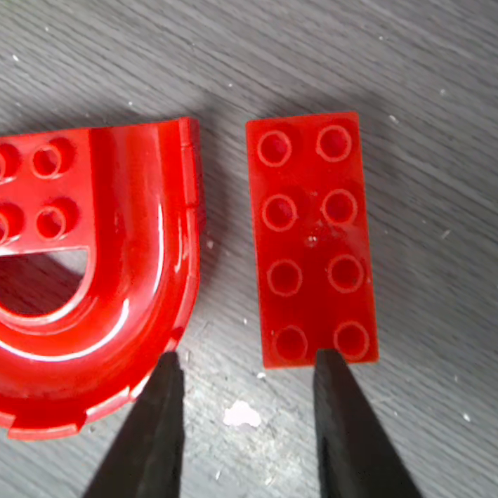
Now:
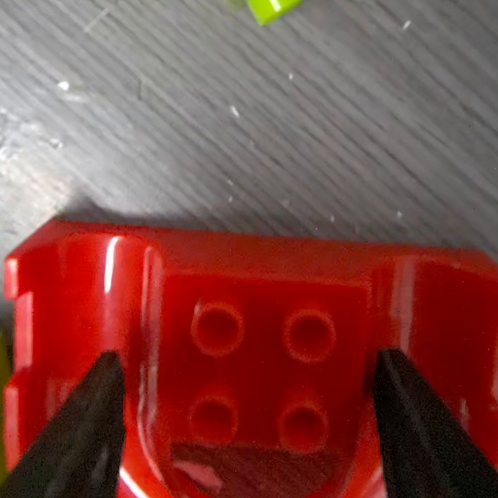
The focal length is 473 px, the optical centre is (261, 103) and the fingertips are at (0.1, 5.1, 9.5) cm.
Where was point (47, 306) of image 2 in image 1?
out of view
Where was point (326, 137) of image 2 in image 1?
[74, 62]
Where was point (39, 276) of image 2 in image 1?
out of view
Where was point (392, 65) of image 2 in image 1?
[107, 9]
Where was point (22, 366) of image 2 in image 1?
out of view
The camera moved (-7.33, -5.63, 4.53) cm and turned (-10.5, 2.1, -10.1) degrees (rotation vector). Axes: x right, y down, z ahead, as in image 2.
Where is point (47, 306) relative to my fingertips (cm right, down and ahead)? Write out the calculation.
In image 1: out of view, so can't triangulate
Depth ≈ 9.1 cm
Right of the camera ≈ -4.1 cm
Down from the camera ≈ 3.7 cm
From the fingertips = (right, down, depth) − fingertips = (-4.1, 3.7, 9.1) − (0.1, 5.1, 9.5) = (-4.2, -1.4, -0.4) cm
Between the fingers? maybe
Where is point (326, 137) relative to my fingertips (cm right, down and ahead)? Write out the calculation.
In image 1: (74, 62)
Lens distortion: small
Without the rotation = (74, 62) rotated by (10.5, -2.1, 10.1) degrees = (64, -65)
Parallax in x = 64 − 326 = -262 px
Pixels from centre = 64 − 261 = -197 px
Depth = (focal length × move right − pixels from centre × move ahead) / parallax = (473 × (-7.33) − (-197) × 4.53) / (-262) = (-3467.09 − (-892.41)) / (-262) = -2574.68 / (-262) = 9.8 cm
Right of the camera = (x − centre x) × depth / focal length = (326 − 261) × 9.8 / 473 = 1.3 cm
Down from the camera = (y − centre y) × depth / focal length = (137 − 103) × 9.8 / 473 = 0.7 cm
From the fingertips = (right, down, depth) − fingertips = (1.3, 0.7, 9.8) − (0.1, 5.1, 9.5) = (1.2, -4.4, 0.3) cm
Between the fingers? no
